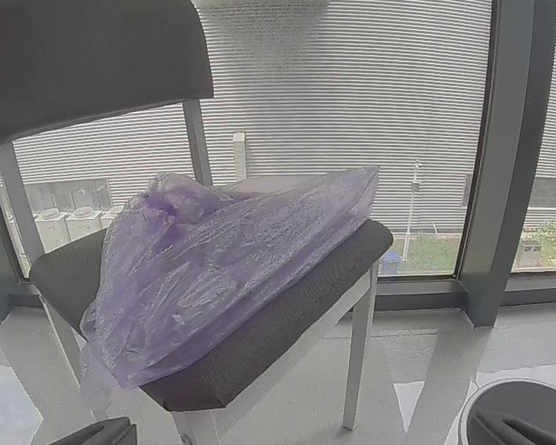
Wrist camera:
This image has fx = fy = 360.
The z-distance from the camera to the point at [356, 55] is 81.4 centimeters.
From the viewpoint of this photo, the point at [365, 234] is 44.9 centimeters away.
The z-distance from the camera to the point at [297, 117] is 88.2 centimeters.
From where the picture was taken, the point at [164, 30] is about 54.6 centimeters away.
